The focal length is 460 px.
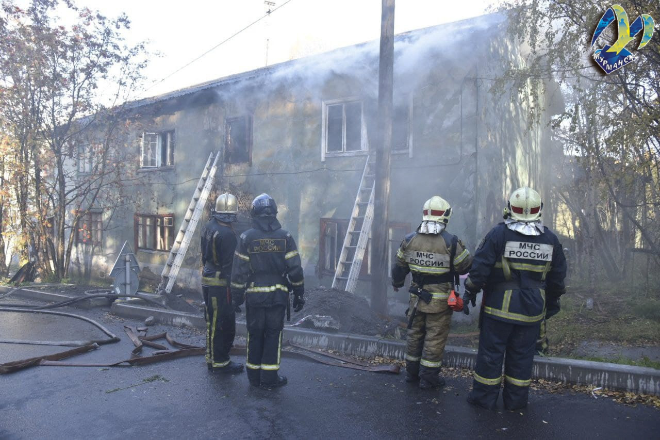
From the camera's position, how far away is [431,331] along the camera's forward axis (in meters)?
4.51

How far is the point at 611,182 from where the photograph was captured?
9.21 m

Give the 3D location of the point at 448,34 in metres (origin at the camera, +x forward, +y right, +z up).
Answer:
(8.37, 2.17, 3.37)

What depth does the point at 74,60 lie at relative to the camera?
12125 mm

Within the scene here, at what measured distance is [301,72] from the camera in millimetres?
10469

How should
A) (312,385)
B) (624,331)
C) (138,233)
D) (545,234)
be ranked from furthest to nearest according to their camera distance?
1. (138,233)
2. (624,331)
3. (312,385)
4. (545,234)

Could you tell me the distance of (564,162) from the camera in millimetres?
18562

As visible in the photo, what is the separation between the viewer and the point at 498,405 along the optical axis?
407 centimetres

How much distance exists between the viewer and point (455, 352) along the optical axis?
17.1 feet

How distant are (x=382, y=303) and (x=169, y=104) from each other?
32.1ft

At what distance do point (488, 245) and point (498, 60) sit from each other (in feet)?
21.6

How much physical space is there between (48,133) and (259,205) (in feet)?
34.7

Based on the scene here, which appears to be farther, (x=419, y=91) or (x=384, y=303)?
(x=419, y=91)

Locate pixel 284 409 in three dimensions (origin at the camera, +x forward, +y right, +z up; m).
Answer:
(4.06, -0.40, -1.67)

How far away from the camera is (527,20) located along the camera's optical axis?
24.2 ft

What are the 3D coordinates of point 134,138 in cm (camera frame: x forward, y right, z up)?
(1505, -640, 267)

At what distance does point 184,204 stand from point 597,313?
35.6 ft

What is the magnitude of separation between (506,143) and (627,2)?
4385 mm

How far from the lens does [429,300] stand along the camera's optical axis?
4.47m

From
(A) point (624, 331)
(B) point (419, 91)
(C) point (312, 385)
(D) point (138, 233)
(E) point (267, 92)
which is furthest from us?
(D) point (138, 233)

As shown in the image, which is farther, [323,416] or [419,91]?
[419,91]

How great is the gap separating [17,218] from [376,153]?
11497 mm

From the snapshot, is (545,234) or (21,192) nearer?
(545,234)
